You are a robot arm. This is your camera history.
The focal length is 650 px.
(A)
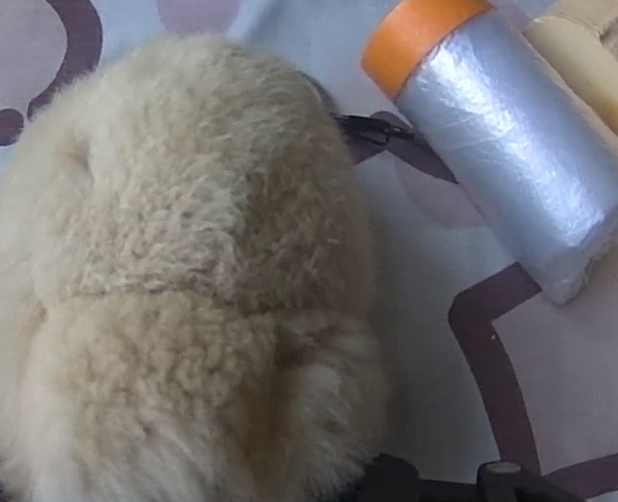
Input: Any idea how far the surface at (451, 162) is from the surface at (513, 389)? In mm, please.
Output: About 68 mm
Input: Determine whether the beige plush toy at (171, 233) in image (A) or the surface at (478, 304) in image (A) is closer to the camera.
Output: The beige plush toy at (171, 233) in image (A)
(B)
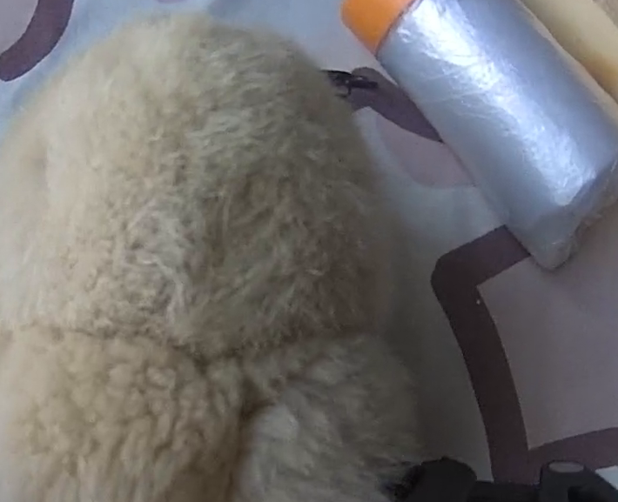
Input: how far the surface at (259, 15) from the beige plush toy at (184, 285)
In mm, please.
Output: About 126 mm
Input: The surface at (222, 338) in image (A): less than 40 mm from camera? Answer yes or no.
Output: No
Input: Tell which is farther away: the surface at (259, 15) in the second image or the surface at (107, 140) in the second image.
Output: The surface at (259, 15) in the second image
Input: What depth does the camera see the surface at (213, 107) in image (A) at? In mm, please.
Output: About 100 mm
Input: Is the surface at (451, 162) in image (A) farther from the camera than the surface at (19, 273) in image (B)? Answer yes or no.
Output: Yes
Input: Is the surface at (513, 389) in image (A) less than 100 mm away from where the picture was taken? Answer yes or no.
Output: No
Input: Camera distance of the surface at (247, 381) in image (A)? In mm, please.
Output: About 91 mm
